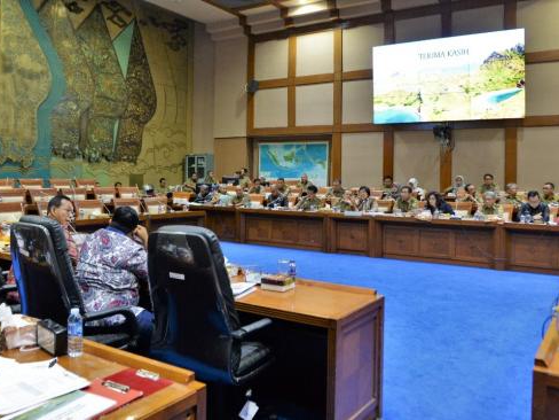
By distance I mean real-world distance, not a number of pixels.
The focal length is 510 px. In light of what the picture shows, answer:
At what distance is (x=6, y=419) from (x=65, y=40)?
12.4 m

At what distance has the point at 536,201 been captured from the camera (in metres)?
7.14

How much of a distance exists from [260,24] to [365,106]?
3.90m

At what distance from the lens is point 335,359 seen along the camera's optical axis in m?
2.12

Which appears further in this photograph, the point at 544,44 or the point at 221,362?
the point at 544,44

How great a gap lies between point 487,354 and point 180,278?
2.49m

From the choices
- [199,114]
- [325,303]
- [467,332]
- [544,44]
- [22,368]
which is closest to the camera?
[22,368]

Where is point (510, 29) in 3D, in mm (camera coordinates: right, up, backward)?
(4847, 3801, -11096)

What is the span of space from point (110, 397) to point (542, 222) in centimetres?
671

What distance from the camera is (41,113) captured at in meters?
11.4

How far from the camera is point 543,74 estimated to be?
36.0 ft

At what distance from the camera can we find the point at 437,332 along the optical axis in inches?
159

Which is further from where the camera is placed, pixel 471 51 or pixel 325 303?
pixel 471 51

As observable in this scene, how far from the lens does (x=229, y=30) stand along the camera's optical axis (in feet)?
48.0

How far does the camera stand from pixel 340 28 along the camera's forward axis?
13.2 m

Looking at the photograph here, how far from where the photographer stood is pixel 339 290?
2.64 meters

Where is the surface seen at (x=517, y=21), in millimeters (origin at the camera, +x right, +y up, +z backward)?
(5020, 3993, -11169)

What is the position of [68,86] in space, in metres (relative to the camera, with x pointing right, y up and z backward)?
(-5.03, 2.93, -11.90)

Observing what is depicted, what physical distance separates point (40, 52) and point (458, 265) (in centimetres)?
983

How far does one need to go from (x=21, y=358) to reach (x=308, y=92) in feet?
41.9

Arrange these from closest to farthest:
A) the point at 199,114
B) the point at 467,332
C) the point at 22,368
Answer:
the point at 22,368 < the point at 467,332 < the point at 199,114

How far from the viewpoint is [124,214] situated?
2.56 metres

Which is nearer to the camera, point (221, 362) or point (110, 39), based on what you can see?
point (221, 362)
